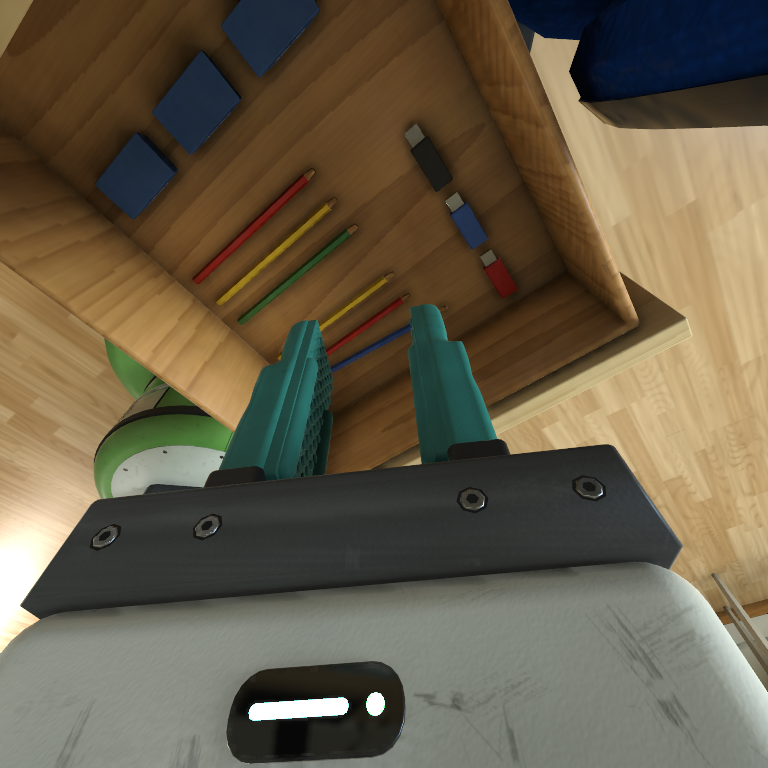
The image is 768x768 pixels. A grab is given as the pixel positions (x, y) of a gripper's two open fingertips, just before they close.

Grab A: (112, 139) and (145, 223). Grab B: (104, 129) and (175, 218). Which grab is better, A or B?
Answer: B

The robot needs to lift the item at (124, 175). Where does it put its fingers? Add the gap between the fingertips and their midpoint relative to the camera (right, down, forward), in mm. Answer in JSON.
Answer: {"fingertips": [[109, 144], [171, 205]], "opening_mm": 58, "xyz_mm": [-204, -175, 327]}

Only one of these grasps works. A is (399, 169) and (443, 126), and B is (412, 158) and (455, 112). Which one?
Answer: A

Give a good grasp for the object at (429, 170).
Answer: [[407, 174], [447, 140]]

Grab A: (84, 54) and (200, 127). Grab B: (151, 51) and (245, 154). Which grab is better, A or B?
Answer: B

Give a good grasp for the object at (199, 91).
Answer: [[168, 67], [232, 140]]

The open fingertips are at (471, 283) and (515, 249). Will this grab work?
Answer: Yes

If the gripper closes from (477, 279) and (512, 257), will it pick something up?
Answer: Yes

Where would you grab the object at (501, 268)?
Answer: [[481, 281], [512, 262]]

